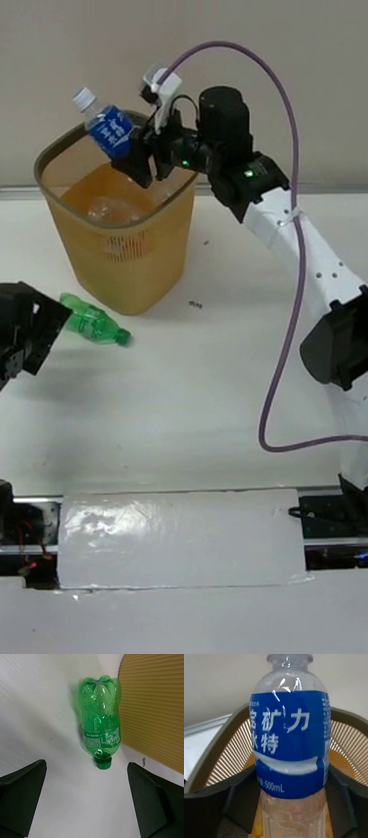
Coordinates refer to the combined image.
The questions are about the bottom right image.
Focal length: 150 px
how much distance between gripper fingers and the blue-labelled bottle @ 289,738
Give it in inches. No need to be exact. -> It measures 2in.
